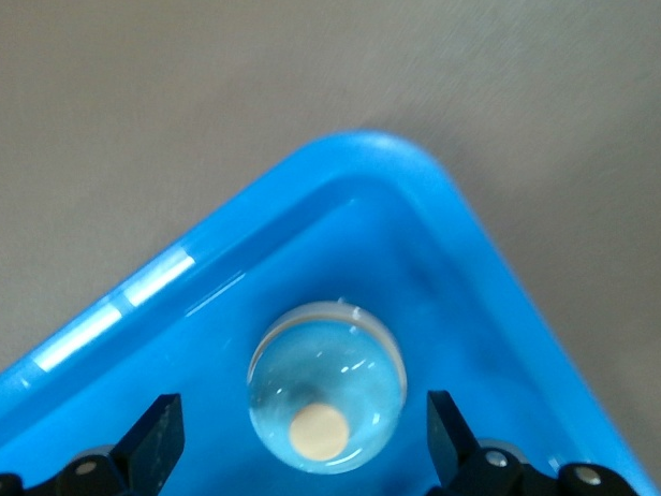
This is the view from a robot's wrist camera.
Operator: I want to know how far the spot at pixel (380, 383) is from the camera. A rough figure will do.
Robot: ~14 cm
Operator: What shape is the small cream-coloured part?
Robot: Round, like a circle
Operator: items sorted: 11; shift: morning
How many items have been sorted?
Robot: 11 items
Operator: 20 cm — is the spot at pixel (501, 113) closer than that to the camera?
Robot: Yes
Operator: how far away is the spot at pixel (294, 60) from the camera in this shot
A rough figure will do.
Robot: ~16 cm
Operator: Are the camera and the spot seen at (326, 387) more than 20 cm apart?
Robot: No
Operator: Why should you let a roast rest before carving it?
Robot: Resting helps the meat hold on to its juices when it's cut.
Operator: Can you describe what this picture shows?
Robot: A shiny, see-through rounded object with a cream spot sits in a bright blue tray on a grey-brown surface, with two black gripper fingers at the bottom edge.
